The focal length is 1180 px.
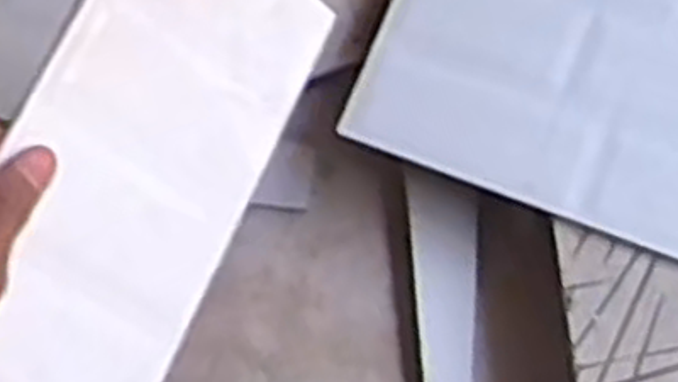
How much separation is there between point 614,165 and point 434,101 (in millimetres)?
109

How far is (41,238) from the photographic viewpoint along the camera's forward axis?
530 mm

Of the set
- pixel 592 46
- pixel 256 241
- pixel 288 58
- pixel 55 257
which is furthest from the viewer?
pixel 256 241

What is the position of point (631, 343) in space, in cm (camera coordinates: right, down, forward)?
(15.9, 8.3, 63.0)

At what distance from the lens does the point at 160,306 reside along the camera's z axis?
55.2 centimetres

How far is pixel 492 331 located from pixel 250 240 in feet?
0.533

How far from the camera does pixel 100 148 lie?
54.2 centimetres

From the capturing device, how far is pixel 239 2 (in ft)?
1.913

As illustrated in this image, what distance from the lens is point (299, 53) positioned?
0.603 meters

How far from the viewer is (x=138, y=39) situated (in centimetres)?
54.8

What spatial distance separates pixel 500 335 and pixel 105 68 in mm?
294

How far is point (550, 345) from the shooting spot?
2.292 ft

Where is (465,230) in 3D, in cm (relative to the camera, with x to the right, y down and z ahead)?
(7.6, 2.4, 71.2)

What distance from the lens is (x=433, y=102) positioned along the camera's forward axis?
0.678 metres

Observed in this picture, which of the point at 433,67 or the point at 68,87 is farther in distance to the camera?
the point at 433,67

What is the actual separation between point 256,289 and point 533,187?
0.193 m

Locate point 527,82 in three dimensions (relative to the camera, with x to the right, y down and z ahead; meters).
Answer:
(0.108, -0.062, 0.672)

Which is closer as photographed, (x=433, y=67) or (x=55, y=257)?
(x=55, y=257)

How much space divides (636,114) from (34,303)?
336mm

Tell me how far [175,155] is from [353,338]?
218 millimetres

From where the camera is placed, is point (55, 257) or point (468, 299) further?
point (468, 299)

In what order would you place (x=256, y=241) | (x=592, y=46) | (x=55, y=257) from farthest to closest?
1. (x=256, y=241)
2. (x=592, y=46)
3. (x=55, y=257)

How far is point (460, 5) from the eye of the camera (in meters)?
0.688
